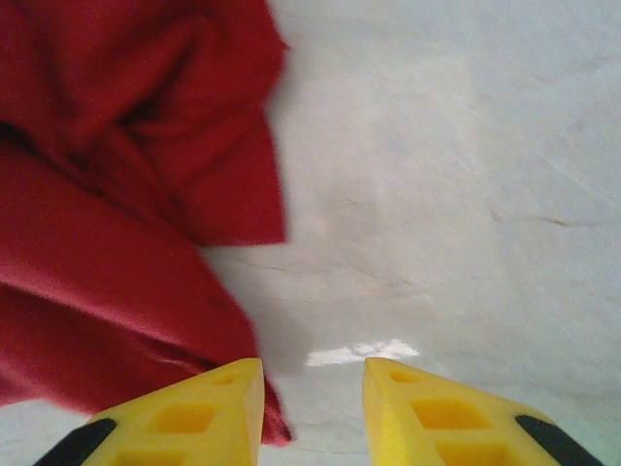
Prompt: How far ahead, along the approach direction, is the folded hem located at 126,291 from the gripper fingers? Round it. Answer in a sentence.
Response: The axial distance from the jaws to the folded hem located at 126,291 is 2 in.

